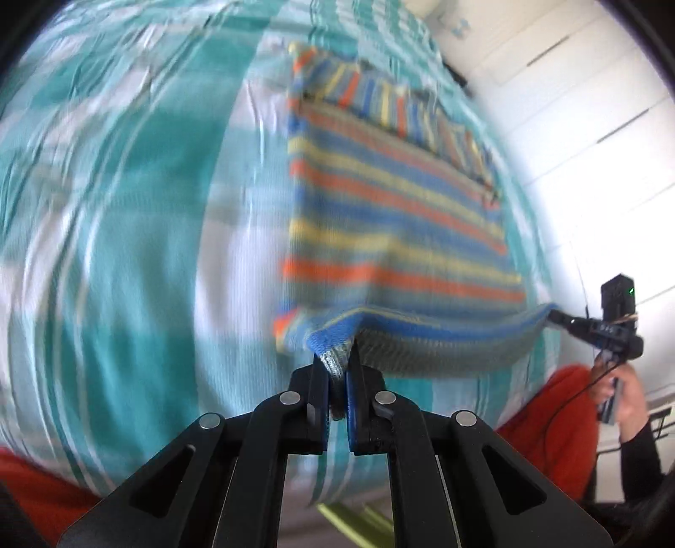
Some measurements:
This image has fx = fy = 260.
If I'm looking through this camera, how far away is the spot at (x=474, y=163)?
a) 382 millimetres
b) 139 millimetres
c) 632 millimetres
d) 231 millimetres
a
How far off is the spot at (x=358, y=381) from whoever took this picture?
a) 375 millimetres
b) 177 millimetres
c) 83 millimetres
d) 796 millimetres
c
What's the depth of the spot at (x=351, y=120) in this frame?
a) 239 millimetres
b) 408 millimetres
a
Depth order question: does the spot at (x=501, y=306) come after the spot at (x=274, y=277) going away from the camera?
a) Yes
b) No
a
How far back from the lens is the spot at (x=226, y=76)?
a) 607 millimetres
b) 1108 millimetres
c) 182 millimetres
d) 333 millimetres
c
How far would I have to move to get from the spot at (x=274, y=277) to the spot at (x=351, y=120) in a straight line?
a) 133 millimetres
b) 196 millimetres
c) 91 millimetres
b
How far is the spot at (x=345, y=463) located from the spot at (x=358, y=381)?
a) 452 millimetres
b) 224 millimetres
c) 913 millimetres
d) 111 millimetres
d
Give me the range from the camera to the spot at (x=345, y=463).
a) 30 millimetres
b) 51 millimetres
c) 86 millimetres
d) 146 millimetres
d
